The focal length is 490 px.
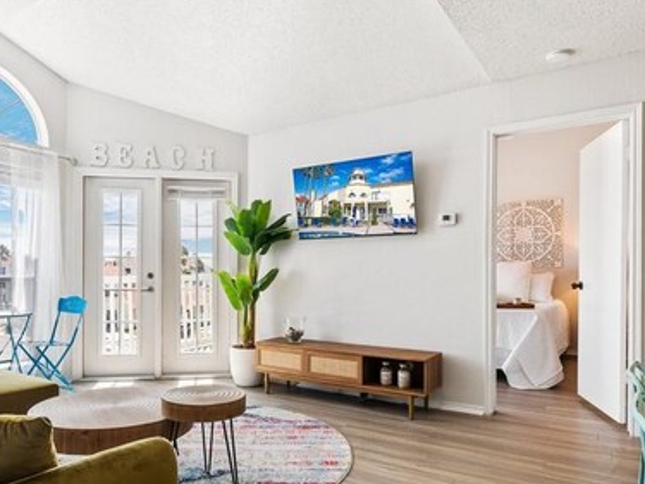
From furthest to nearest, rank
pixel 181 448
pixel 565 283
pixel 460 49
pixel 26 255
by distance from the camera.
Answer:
1. pixel 565 283
2. pixel 26 255
3. pixel 460 49
4. pixel 181 448

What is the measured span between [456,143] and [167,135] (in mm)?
2888

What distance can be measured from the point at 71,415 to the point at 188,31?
9.34 ft

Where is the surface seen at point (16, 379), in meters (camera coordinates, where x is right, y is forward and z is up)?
(-1.85, 2.78, -0.83)

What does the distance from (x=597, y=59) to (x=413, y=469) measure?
2.99 m

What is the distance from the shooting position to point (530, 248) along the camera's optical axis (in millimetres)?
6594

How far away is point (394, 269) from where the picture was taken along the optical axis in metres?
4.35

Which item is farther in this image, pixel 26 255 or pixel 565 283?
pixel 565 283

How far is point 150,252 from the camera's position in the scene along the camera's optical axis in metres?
5.03

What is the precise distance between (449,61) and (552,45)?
0.65m

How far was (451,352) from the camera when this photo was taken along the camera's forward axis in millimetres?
4043

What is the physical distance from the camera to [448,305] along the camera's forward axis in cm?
409

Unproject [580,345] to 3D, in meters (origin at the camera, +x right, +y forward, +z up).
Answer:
(2.24, 4.49, -0.92)

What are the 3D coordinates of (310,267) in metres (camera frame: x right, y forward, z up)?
(-0.14, 4.80, -0.26)

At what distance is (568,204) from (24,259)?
619cm

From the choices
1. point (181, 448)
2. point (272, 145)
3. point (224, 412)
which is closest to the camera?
point (224, 412)

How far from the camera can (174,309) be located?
507cm

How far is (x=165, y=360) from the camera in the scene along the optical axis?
5.00m

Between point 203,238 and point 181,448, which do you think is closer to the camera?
point 181,448

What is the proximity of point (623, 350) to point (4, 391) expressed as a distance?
400 cm

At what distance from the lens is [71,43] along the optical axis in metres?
4.16

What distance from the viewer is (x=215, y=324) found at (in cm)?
520

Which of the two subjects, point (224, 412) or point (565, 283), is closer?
point (224, 412)
